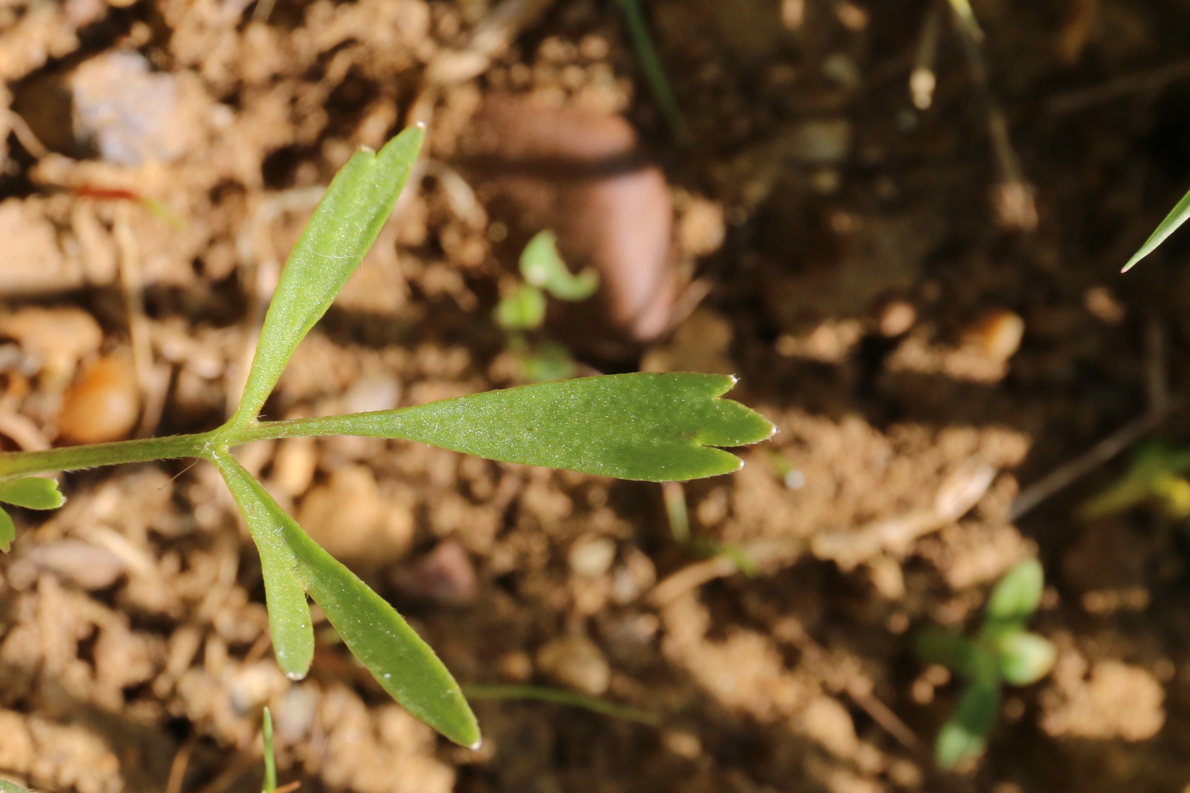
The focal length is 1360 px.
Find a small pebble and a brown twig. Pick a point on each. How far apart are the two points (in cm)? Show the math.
Small pebble: at (586, 204), depth: about 9.0 cm
Brown twig: at (1090, 459), depth: about 9.8 cm
Offset across the image: about 4.0 cm
Depth offset = 9.8 - 9.0 = 0.8 cm
Total distance = sqrt(offset across the image^2 + depth offset^2) = sqrt(4.0^2 + 0.8^2) = 4.1 cm
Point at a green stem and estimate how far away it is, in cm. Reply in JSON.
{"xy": [563, 699], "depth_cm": 8.8}
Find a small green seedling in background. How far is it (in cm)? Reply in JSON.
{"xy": [989, 661], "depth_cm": 9.3}
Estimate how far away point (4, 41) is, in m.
0.080
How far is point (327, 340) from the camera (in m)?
0.089
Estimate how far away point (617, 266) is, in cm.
9.0
